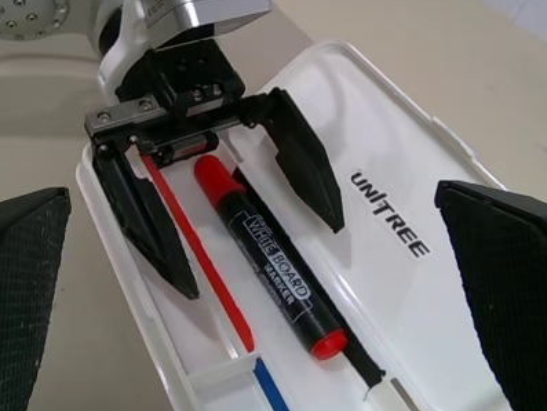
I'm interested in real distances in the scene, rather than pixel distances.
The distance of the point at (361, 277) from the point at (416, 206) is about 1.8 in.
The distance of the point at (240, 311) from the point at (283, 164) is about 3.1 in.
The distance of the point at (287, 77) from the point at (3, 276) is about 10.2 in.
Along the camera's viewing axis, the point at (416, 206) is 11.0 in out.
Seen from the camera, the point at (240, 311) lies at a depth of 10.2 in.
Looking through the camera, the point at (283, 164) is about 11.3 in away.
Depth comparison of the point at (208, 80) and the point at (287, 77): the farther is the point at (287, 77).
